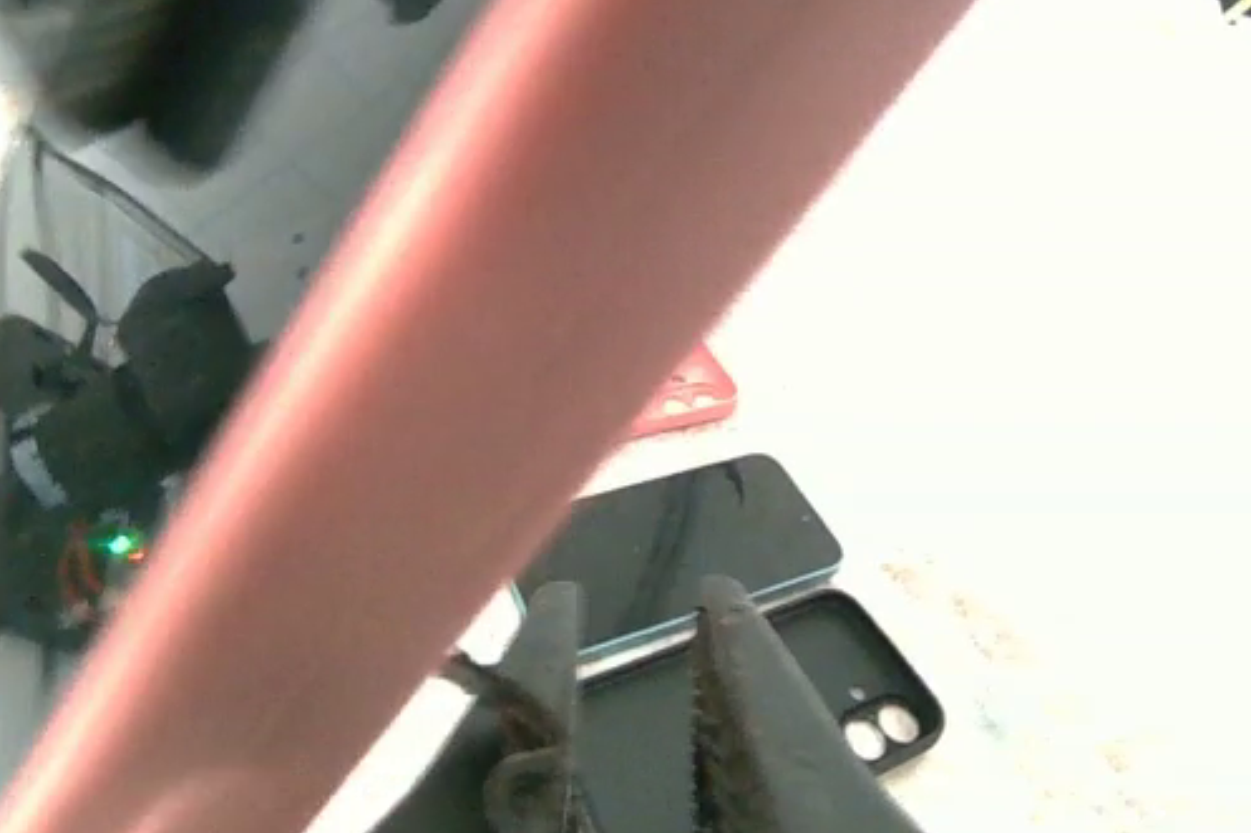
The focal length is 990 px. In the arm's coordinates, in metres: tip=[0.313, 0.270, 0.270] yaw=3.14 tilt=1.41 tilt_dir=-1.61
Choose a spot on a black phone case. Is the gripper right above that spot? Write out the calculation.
Black phone case: pixel (638, 705)
Spot straight below the gripper: below the image
Gap right in the image ≈ 0.055 m
Gap up in the image ≈ 0.150 m
Image right, in the arm's axes = (cos(yaw), sin(yaw)) = (cos(3.14), sin(3.14)) = (-1.000, 0.002)
Image up, in the arm's axes = (-sin(yaw), cos(yaw)) = (-0.002, -1.000)
Move = gap right * image right + gap up * image up = 0.055 * (-1.000, 0.002) + 0.150 * (-0.002, -1.000) = (-0.055, -0.150) m
Goal = tip + move = (0.313, 0.270) + (-0.055, -0.150) = (0.258, 0.120) m
Distance to move = sqrt((-0.055)^2 + (-0.150)^2) = 0.160 m
Lined up (within 0.02 m)? 0.160 >= 0.02, so no
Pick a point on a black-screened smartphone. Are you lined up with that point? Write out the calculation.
Black-screened smartphone: pixel (643, 547)
Spot straight below the gripper: below the image
Gap right in the image ≈ 0.056 m
Gap up in the image ≈ 0.219 m
Image right, in the arm's axes = (cos(yaw), sin(yaw)) = (cos(3.14), sin(3.14)) = (-1.000, 0.002)
Image up, in the arm's axes = (-sin(yaw), cos(yaw)) = (-0.002, -1.000)
Move = gap right * image right + gap up * image up = 0.056 * (-1.000, 0.002) + 0.219 * (-0.002, -1.000) = (-0.056, -0.219) m
Goal = tip + move = (0.313, 0.270) + (-0.056, -0.219) = (0.257, 0.051) m
Distance to move = sqrt((-0.056)^2 + (-0.219)^2) = 0.226 m
Lined up (within 0.02 m)? 0.226 >= 0.02, so no
